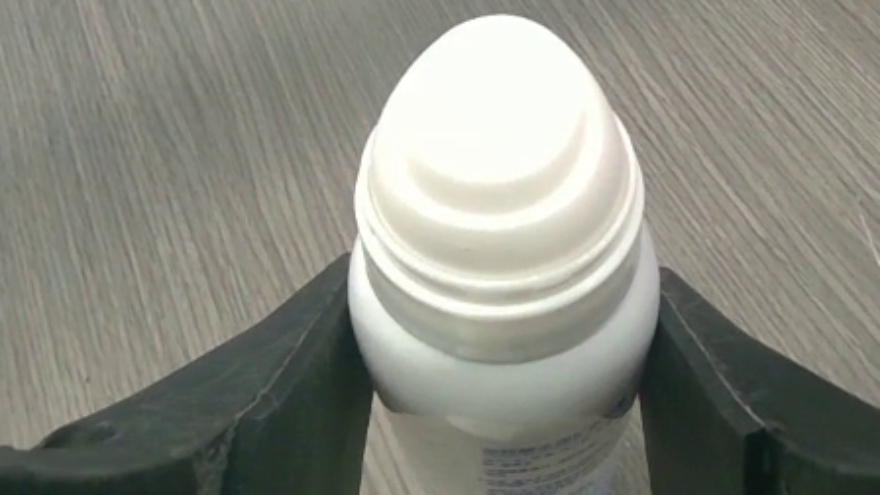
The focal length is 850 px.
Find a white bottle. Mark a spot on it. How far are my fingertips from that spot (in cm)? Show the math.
Where the fingertips would meet: at (504, 285), depth ≈ 14.9 cm
White bottle: at (505, 270), depth ≈ 9.6 cm
Forward = object depth − fingertip depth = 9.6 − 14.9 = -5.3 cm
Right of the fingertips ≈ 0.1 cm
Down from the fingertips ≈ -0.8 cm
Straight-line distance = √(forward² + right² + down²) = √((-5.3)² + 0.1² + (-0.8)²) = 5.4 cm
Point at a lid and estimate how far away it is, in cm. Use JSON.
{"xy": [499, 175], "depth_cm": 9.2}
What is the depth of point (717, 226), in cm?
26.0
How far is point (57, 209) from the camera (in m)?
0.27
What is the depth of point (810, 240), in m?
0.26
